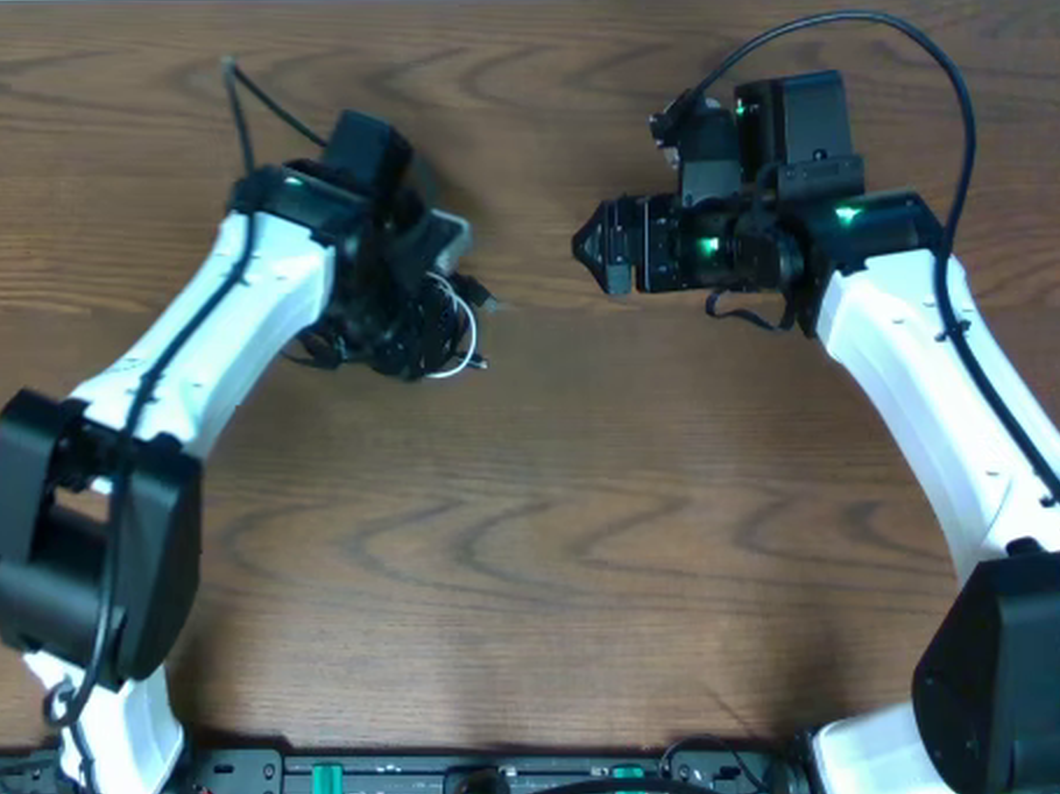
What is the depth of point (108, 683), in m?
0.50
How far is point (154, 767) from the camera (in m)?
0.66
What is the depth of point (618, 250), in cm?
73.1
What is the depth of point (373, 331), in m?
0.75
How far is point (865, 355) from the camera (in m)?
0.54
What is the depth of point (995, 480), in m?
0.45
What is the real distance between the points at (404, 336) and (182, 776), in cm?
33.7
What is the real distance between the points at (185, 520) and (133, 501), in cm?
2.7
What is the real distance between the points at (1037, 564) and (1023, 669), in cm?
4.2
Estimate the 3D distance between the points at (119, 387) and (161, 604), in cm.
10.1
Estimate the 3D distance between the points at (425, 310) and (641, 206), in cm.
16.6
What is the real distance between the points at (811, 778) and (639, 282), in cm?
34.3
